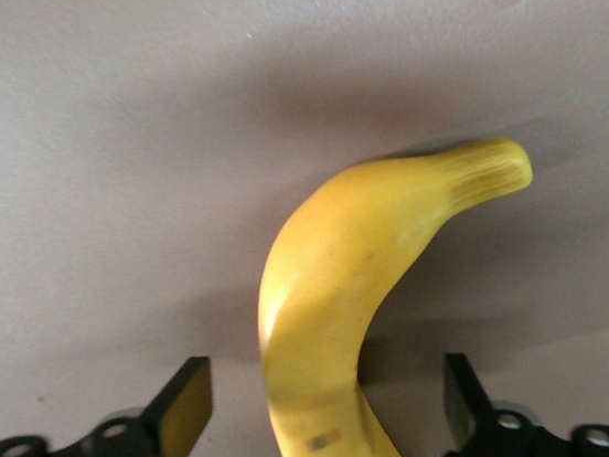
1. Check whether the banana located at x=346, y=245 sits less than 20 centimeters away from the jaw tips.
yes
